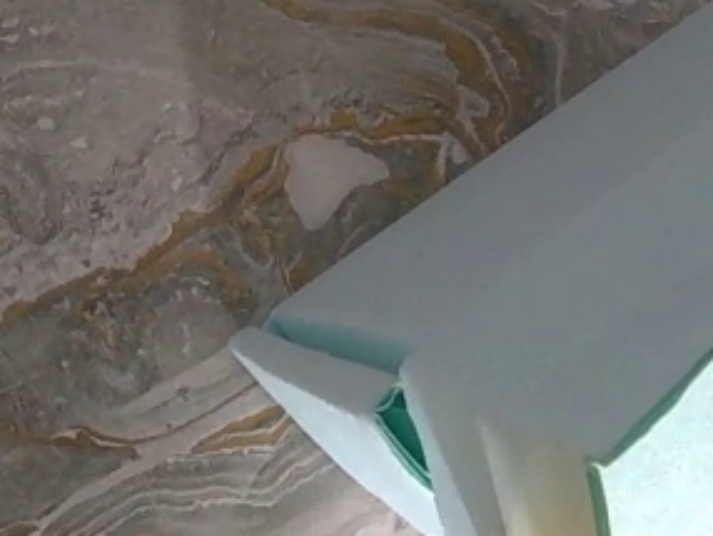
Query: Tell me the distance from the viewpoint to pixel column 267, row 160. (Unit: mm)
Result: approximately 207 mm
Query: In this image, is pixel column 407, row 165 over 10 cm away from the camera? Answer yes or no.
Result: yes
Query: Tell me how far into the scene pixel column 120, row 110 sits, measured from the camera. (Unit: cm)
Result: approximately 20.1 cm
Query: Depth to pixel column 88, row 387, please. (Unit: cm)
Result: approximately 19.8 cm
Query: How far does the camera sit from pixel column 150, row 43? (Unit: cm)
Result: approximately 20.3 cm
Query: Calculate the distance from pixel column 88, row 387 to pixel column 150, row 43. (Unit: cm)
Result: approximately 6.8 cm
